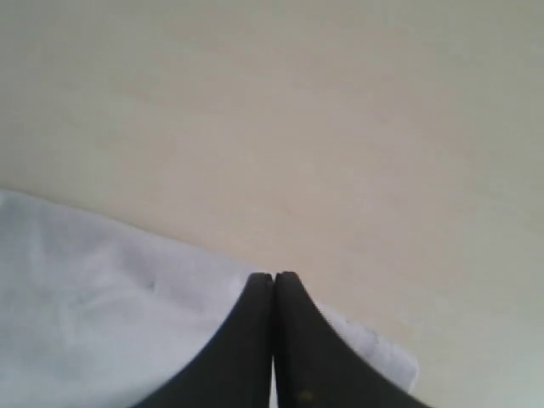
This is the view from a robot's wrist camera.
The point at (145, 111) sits 22.4 centimetres from the camera.
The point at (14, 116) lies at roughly 20.8 centimetres from the camera.
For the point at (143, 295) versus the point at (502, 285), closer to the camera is the point at (143, 295).
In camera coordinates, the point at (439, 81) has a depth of 27.2 centimetres.
